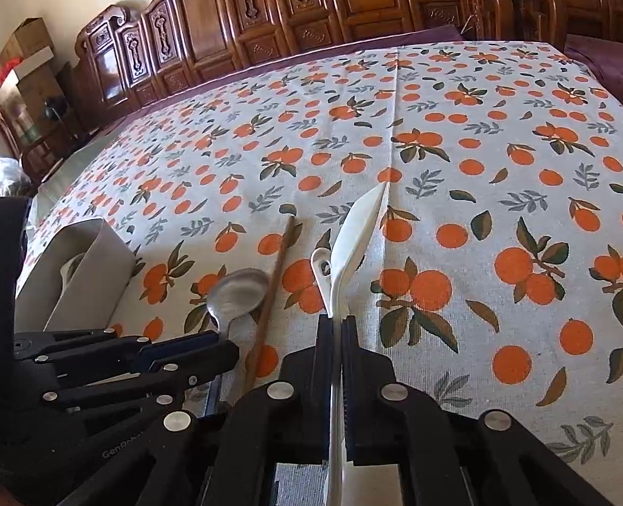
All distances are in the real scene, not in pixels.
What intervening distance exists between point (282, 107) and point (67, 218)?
422 mm

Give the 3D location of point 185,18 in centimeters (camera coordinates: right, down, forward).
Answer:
(-58.7, -103.5, 112.2)

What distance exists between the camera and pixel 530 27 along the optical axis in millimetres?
530

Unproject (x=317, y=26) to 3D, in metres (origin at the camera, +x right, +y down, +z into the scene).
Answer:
(0.009, -0.845, 1.025)

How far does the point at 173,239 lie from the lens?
296 millimetres

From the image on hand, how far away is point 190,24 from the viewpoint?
1.136 metres

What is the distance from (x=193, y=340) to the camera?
0.176 metres

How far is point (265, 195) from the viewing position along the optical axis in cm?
29.4

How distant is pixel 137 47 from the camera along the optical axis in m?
1.261

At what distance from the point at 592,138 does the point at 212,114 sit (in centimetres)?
55.0

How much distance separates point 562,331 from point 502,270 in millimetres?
53

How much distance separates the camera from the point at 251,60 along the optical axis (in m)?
1.181

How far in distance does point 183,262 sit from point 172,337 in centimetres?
7.4

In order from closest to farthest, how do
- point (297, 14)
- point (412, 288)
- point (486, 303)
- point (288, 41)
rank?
point (486, 303), point (412, 288), point (297, 14), point (288, 41)

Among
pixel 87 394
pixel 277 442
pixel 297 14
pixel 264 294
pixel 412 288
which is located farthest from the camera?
pixel 297 14

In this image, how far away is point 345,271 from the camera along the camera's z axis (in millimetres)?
135

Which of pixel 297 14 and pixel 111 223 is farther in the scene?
pixel 297 14

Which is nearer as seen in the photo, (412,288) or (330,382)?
(330,382)

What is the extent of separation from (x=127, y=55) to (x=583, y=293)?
76.00 inches

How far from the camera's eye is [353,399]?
7.9 cm

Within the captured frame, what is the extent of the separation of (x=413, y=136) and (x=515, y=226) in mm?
141

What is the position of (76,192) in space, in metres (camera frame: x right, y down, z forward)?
(-0.485, -0.119, 0.544)
